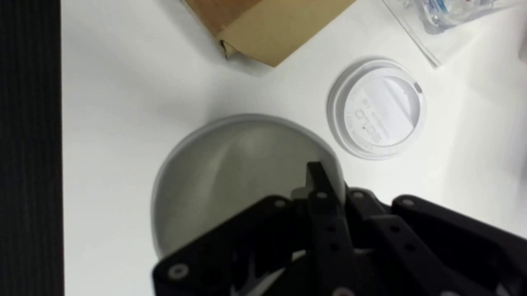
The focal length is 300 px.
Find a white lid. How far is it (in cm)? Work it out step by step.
Location: (378, 108)
Opposite edges: (343, 148), (404, 69)
Size in pixels = sqrt((404 - 343)^2 + (148 - 69)^2) = 100 px
Actual size: about 8.6 cm
Distance = focal length * actual size / size in pixels = 300 * 8.6 / 100 = 25.8 cm
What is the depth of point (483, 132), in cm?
30.2
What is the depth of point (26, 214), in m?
0.976
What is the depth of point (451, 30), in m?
0.279
